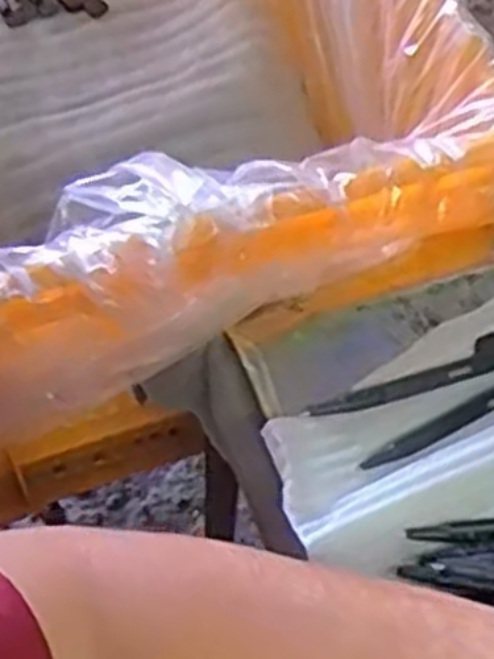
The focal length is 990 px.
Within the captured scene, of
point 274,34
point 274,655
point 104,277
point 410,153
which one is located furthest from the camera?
point 274,34

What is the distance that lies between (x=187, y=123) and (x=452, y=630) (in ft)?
1.435

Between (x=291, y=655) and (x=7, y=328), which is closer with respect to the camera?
(x=291, y=655)

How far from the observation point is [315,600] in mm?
294

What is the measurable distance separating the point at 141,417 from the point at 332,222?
177mm

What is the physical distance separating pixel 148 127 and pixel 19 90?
0.360 feet

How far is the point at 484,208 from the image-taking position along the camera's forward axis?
19.28 inches

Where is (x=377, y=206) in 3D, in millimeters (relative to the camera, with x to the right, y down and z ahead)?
(60, -57, 460)

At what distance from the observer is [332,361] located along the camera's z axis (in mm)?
446

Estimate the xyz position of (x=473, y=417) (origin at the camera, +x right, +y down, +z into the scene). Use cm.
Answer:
(9.5, 3.6, 43.2)

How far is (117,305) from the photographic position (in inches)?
17.00

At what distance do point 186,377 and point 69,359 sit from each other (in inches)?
2.18

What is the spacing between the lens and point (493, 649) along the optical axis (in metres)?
0.292

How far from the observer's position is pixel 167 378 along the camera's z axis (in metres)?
0.460

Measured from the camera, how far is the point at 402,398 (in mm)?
431

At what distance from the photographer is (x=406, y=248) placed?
0.491 m

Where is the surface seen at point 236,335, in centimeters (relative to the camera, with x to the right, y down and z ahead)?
(-0.5, 0.2, 44.8)

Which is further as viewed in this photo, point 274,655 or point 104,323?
point 104,323

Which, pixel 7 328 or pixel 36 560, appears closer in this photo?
pixel 36 560

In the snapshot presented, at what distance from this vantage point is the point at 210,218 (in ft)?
1.428

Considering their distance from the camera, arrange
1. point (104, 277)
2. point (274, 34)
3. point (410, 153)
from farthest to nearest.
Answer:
1. point (274, 34)
2. point (410, 153)
3. point (104, 277)

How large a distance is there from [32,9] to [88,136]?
13.3cm

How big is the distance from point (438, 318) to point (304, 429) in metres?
0.094
